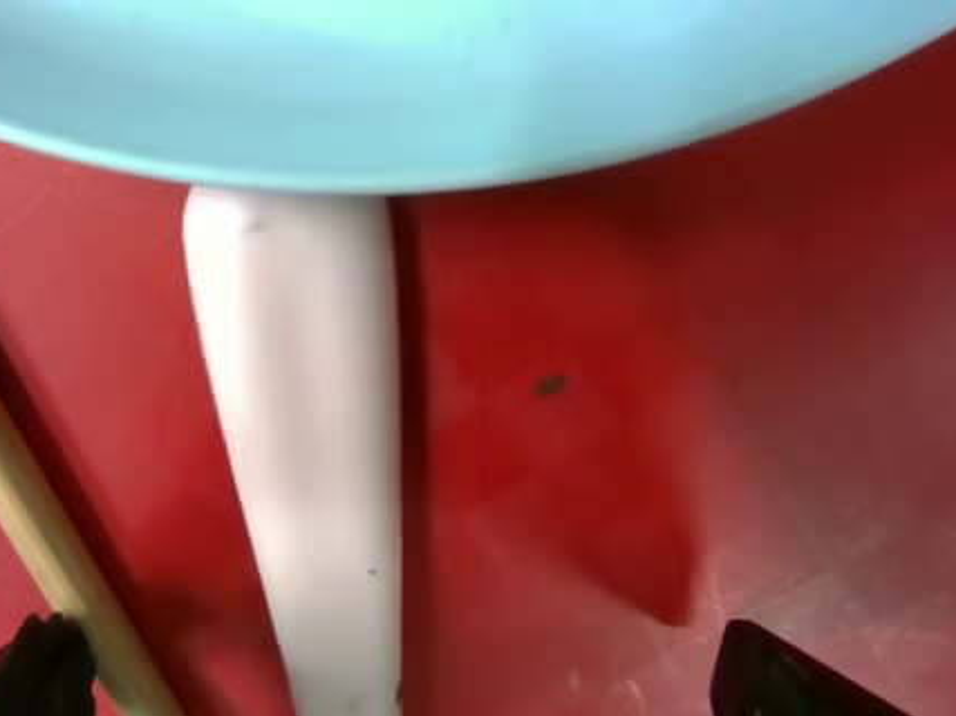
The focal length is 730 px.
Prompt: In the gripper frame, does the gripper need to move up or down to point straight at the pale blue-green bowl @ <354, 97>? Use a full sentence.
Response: For pointing at the pale blue-green bowl @ <354, 97>, the required vertical shift in gripper coordinates is up.

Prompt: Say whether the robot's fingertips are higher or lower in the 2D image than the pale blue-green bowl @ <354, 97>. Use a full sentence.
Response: In the 2D image, the robot's fingertips appear lower than the pale blue-green bowl @ <354, 97>.

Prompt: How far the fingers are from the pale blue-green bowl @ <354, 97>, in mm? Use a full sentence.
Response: Right now, the pale blue-green bowl @ <354, 97> is 68 millimeters from the gripper tips.

